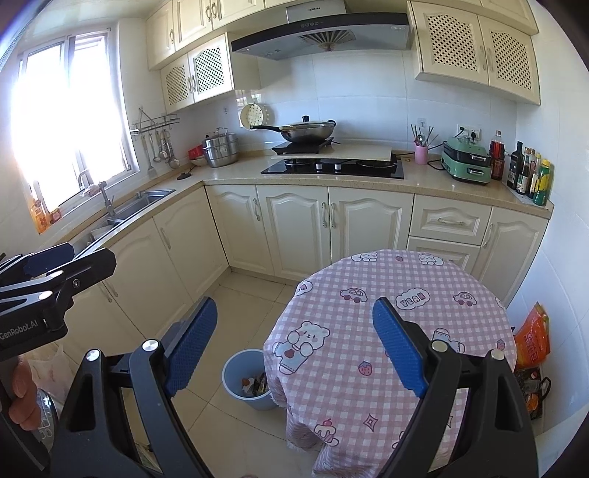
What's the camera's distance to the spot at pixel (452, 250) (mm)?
930 mm
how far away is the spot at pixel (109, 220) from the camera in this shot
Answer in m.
1.083 m
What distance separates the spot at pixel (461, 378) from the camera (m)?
0.059 m
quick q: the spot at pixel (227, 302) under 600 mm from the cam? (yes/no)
no
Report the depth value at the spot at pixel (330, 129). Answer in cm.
117.8 cm
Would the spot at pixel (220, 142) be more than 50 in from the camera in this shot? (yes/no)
yes
